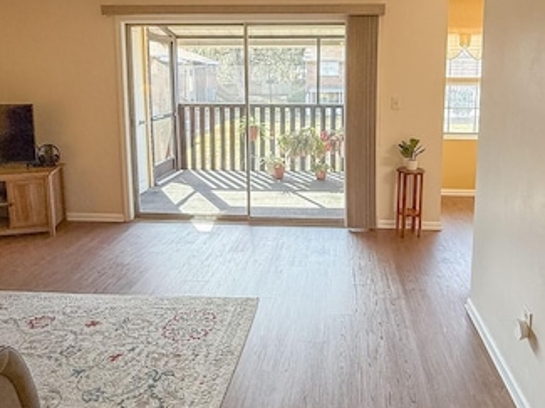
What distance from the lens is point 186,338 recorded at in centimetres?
268

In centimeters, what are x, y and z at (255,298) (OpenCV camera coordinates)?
(-9, 59, 307)

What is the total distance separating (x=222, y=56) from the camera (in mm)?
4514

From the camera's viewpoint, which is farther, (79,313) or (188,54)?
(188,54)

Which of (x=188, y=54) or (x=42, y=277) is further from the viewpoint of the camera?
(x=188, y=54)

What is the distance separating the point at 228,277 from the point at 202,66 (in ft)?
8.41

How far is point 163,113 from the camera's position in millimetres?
5297

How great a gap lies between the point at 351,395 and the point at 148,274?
1.88 meters

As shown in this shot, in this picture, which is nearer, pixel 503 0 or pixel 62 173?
pixel 503 0

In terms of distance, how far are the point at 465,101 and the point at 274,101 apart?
2.41m

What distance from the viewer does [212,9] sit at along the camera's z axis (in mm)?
3875

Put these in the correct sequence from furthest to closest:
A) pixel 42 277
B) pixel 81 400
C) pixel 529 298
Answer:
pixel 42 277 → pixel 81 400 → pixel 529 298

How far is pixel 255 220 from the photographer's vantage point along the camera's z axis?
14.9 ft

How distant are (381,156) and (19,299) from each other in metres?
3.02

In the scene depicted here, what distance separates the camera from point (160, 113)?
524 cm

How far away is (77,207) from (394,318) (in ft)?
11.3

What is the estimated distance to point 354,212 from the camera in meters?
4.23

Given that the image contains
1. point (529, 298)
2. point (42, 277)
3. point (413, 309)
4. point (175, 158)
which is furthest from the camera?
point (175, 158)

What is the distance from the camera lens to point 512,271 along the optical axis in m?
2.06

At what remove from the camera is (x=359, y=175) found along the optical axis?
4108mm

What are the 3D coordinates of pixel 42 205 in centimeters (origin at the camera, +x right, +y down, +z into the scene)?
(-206, -5, 429)

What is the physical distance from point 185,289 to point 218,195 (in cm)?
205

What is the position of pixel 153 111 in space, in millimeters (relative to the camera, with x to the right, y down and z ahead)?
(-1344, -1110, 5074)
